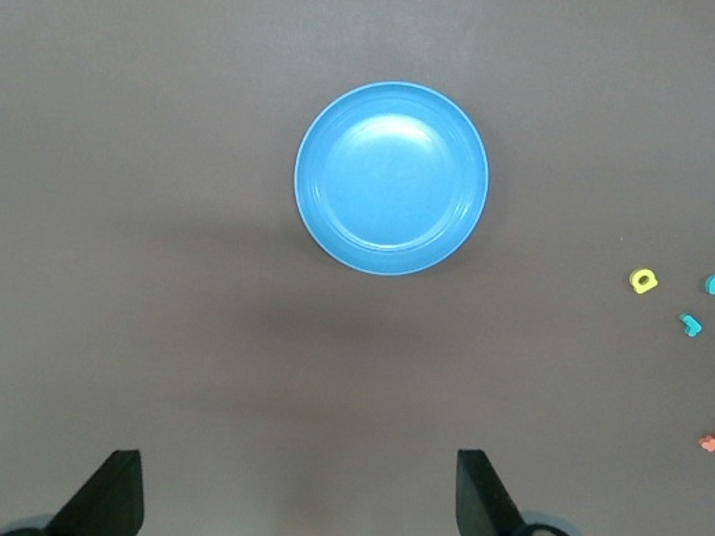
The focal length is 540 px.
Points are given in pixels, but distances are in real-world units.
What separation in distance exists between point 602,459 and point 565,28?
49.5 cm

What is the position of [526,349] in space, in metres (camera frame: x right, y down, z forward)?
(0.193, 0.093, 0.621)

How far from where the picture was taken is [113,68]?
538 millimetres

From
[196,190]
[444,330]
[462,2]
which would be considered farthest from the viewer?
[444,330]

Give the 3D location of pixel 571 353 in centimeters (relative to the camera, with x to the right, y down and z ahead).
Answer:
(24.4, 9.8, 62.2)

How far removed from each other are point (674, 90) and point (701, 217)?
139mm

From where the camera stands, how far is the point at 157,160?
1.847 ft

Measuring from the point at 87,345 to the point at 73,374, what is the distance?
4.3 cm

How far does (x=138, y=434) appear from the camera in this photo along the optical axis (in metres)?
0.65

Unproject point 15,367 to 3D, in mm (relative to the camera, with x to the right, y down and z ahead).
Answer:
(-412, 119, 623)

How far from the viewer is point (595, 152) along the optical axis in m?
0.56

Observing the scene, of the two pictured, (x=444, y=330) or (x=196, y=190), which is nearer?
(x=196, y=190)

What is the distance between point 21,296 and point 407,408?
470 millimetres

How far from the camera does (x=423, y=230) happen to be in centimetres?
57.6

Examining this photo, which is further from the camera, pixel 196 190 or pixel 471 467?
pixel 196 190

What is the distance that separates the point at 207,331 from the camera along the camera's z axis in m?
0.61

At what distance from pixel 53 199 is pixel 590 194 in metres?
0.58

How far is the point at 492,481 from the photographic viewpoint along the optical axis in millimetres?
132

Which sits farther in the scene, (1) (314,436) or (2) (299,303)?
(1) (314,436)

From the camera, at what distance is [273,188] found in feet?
1.88

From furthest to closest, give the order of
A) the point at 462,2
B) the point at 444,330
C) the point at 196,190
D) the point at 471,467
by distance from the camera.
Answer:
the point at 444,330 > the point at 196,190 > the point at 462,2 > the point at 471,467

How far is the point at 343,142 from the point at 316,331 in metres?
0.21

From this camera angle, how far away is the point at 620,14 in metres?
0.53
